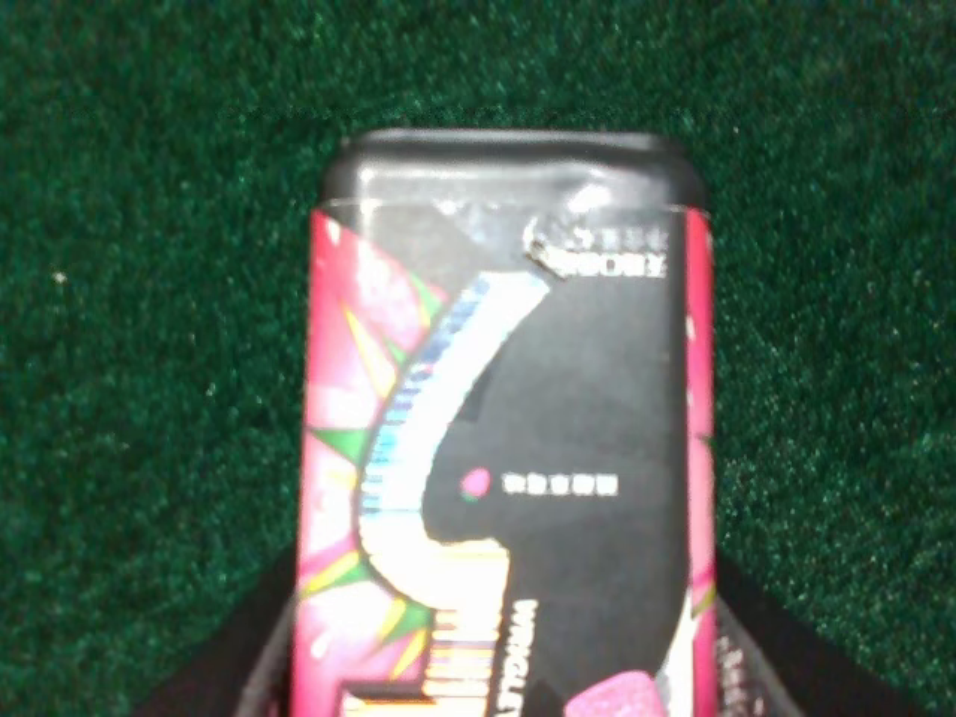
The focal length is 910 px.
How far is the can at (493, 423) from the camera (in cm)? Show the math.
True size ≈ 3.8 cm
Opposite edges: (305, 423), (711, 423)
Size in pixels = 711 - 305 = 406 px
Depth = focal length * true size / size in pixels = 910 * 3.8 / 406 = 8.5 cm
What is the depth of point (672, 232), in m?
0.084
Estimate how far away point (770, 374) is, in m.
0.134
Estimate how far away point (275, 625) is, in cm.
8.3
